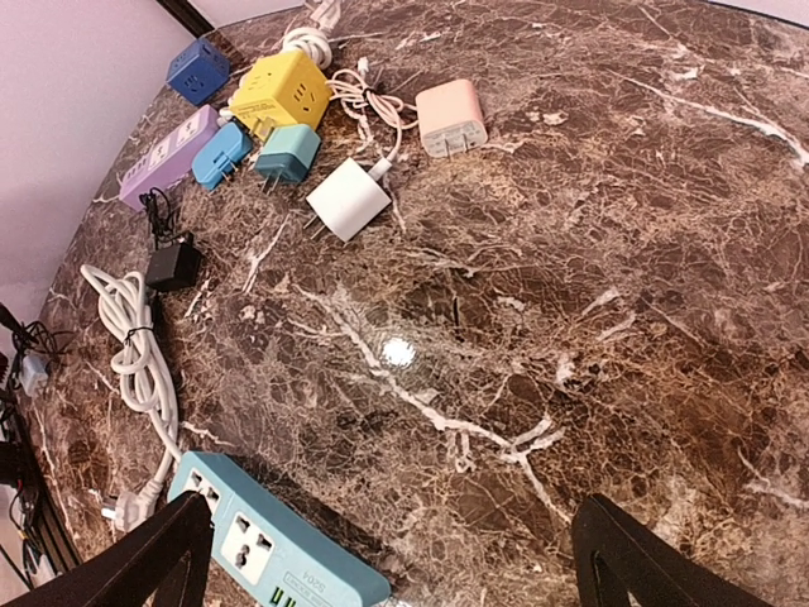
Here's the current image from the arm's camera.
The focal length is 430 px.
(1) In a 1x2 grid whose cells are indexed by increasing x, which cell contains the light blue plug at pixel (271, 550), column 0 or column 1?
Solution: column 0
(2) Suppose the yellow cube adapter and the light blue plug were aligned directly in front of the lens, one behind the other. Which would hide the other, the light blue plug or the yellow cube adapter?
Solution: the light blue plug
